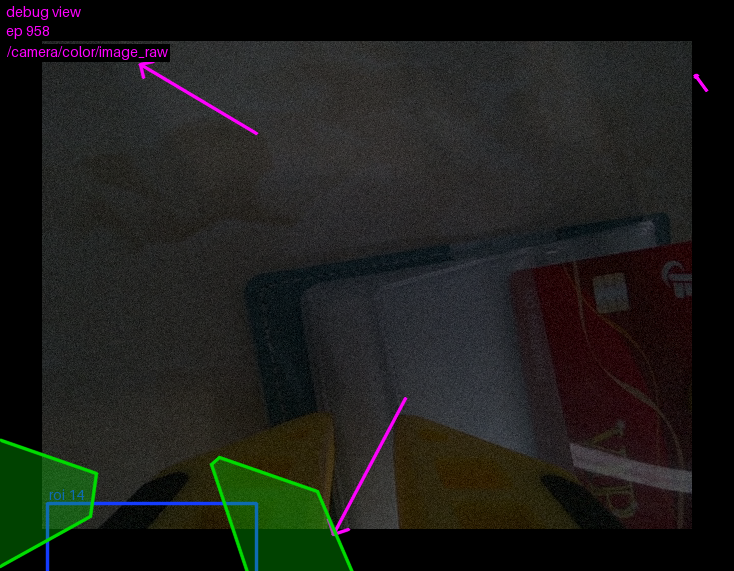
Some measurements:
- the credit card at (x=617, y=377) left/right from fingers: 7 centimetres to the right
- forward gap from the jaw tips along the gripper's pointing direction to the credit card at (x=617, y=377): 2 centimetres
